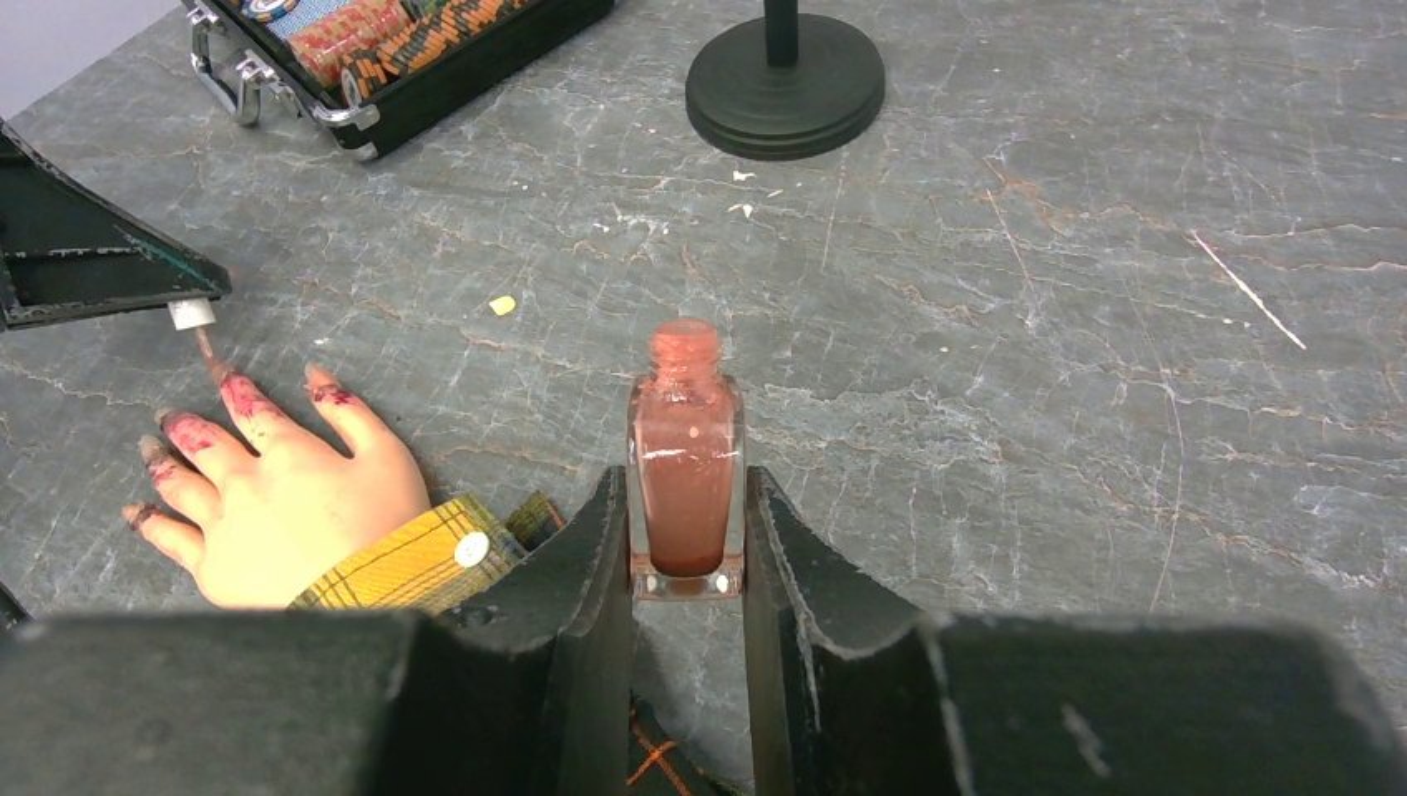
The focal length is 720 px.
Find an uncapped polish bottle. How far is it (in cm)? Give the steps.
Pixel: (686, 465)
Endpoints: (686, 319), (686, 599)
Size in the image = 599 - 319 = 280 px
Actual size ~ 4.9 cm
Distance = focal length * actual size / size in the image = 720 * 4.9 / 280 = 12.6 cm
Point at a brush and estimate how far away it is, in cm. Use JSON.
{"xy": [209, 350], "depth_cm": 35.1}
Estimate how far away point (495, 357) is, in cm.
33.4
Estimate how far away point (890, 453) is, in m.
0.284
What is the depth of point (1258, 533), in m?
0.250
